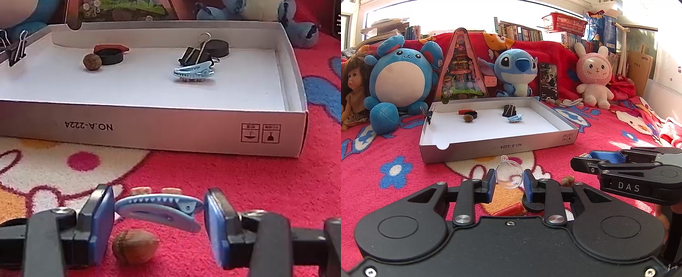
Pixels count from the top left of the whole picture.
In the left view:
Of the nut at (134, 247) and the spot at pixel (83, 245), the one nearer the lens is the spot at pixel (83, 245).
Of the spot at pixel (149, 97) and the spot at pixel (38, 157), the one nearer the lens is the spot at pixel (38, 157).
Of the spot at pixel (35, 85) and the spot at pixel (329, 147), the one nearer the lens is the spot at pixel (329, 147).
